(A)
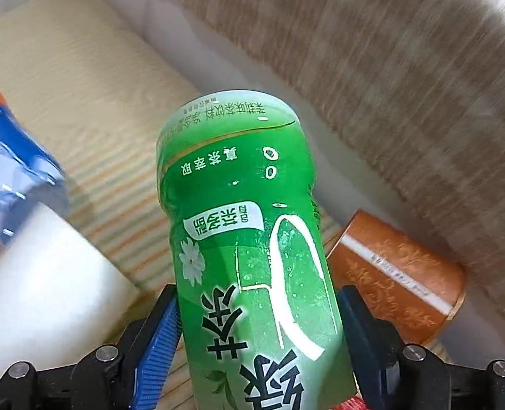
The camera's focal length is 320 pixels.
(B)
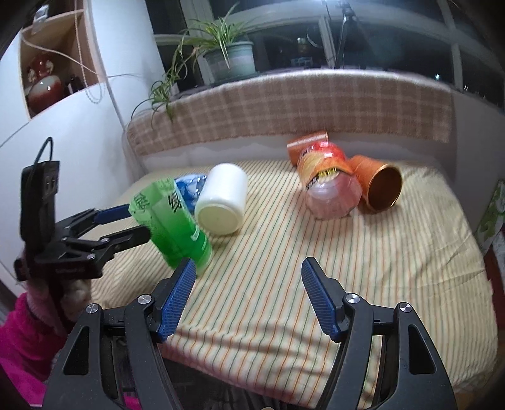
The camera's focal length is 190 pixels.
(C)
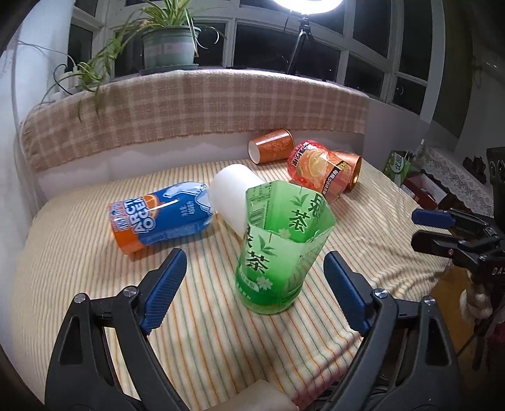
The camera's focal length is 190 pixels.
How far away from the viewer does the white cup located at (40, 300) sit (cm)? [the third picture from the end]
12.4 cm or so.
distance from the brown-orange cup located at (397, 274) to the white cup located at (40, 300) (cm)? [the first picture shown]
20.5 cm
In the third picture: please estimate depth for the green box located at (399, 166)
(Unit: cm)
It's roughly 66.3 cm from the lens.
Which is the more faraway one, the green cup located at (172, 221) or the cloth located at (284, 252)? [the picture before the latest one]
The cloth is further.
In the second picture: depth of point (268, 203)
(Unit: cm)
Roughly 32.4 cm.
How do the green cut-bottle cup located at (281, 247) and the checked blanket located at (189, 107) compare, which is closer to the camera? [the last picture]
Going with the green cut-bottle cup.
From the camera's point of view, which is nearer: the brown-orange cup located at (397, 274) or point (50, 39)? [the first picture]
It's the brown-orange cup located at (397, 274).
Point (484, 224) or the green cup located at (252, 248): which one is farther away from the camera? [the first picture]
The farther one is point (484, 224).
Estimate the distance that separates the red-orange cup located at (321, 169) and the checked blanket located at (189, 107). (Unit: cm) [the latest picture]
~26.3 cm
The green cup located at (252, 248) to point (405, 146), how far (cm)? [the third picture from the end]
Looks like 13.5 cm.
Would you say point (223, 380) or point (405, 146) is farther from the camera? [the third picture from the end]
Farther: point (405, 146)
